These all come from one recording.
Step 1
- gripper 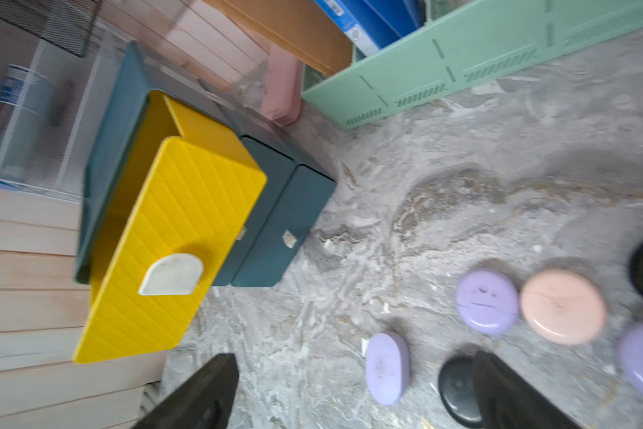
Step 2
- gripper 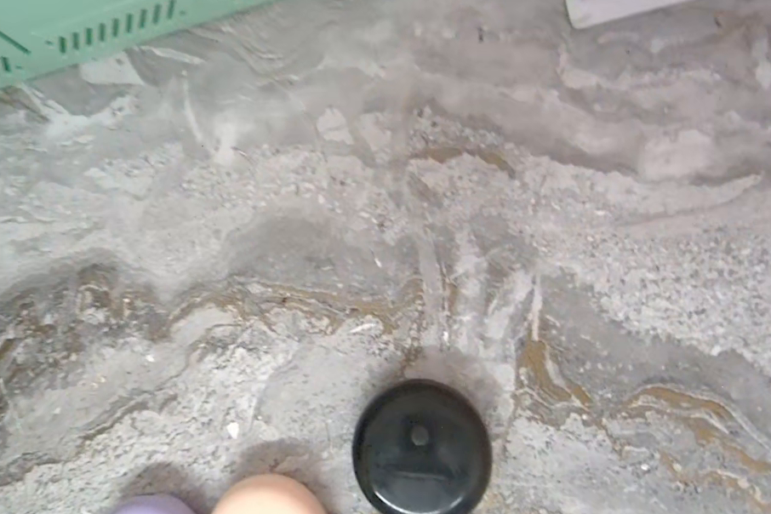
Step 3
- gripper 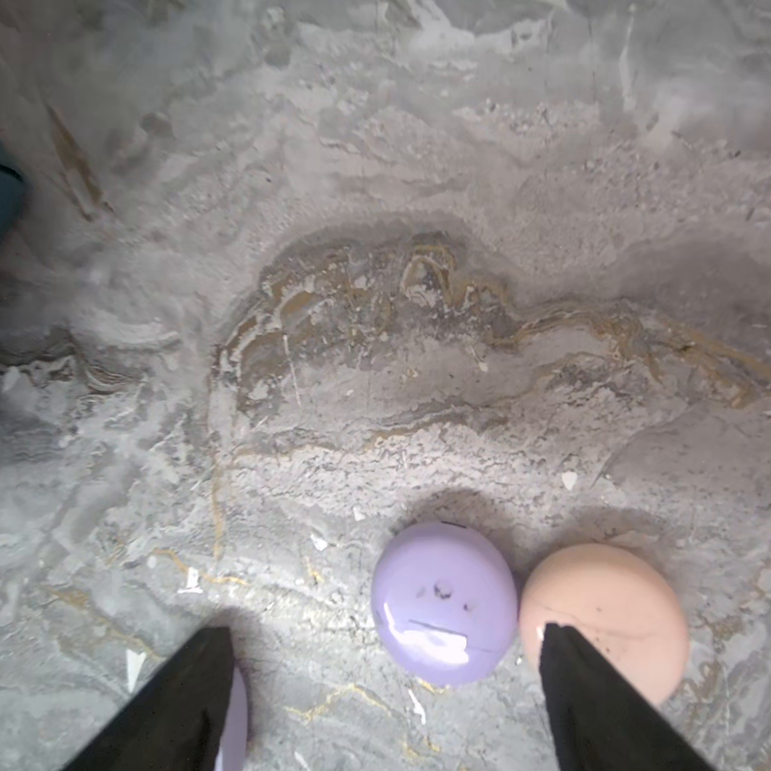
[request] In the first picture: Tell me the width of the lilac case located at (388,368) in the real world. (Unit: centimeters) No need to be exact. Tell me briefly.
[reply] The lilac case located at (388,368) is approximately 4 centimeters in width.
